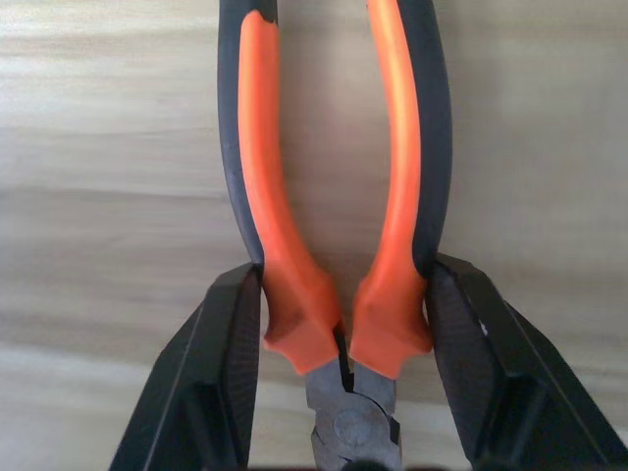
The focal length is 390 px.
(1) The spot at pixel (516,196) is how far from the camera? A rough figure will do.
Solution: The camera is 10 cm from the spot at pixel (516,196).
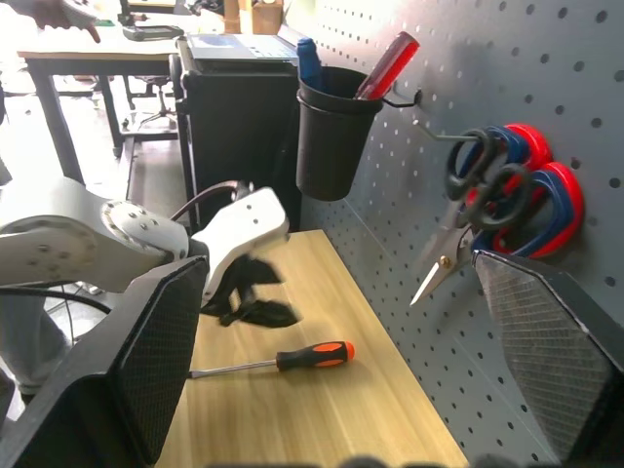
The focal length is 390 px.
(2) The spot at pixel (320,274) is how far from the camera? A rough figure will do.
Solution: The camera is 55 cm from the spot at pixel (320,274).
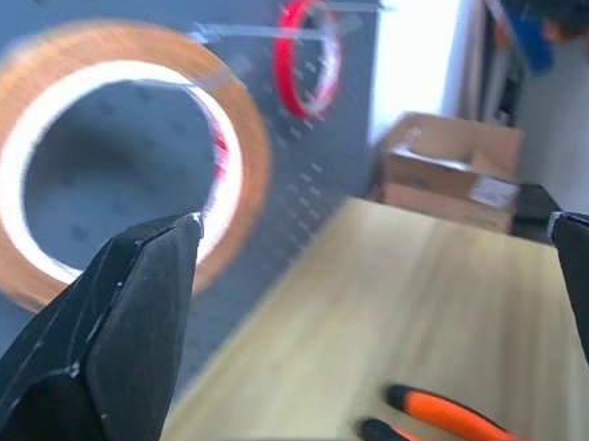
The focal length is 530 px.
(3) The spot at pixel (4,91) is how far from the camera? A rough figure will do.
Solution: The camera is 15 cm from the spot at pixel (4,91).
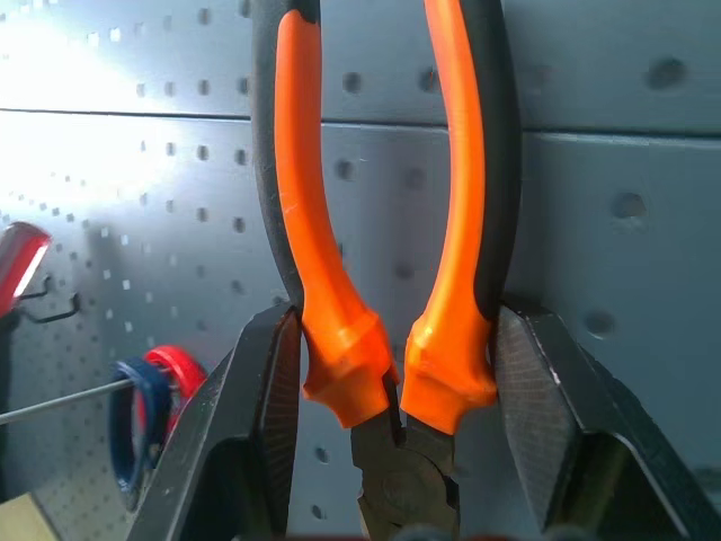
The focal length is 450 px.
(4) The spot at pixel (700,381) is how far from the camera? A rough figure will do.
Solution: The camera is 9 cm from the spot at pixel (700,381).
